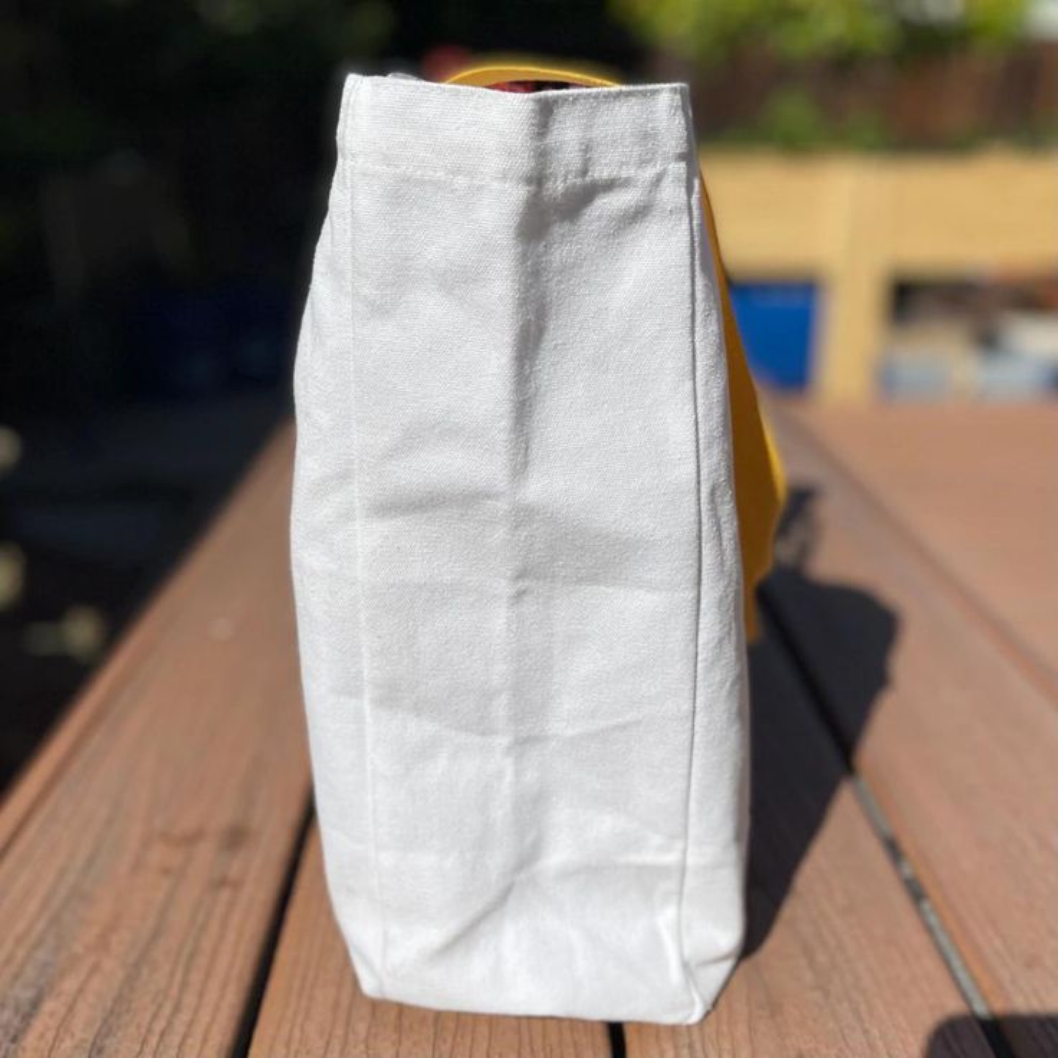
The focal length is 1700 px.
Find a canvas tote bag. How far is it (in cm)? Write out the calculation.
Position in the image: (521, 555)
Edges: (499, 95), (542, 1008)
Size in pixels = sqrt((542 - 499)^2 + (1008 - 95)^2) = 914 px
Physical size ≈ 35.0 cm
Distance = focal length * physical size / size in pixels = 1700 * 35.0 / 914 = 65.1 cm
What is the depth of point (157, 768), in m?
0.898
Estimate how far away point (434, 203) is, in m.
0.611
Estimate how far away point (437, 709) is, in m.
0.671
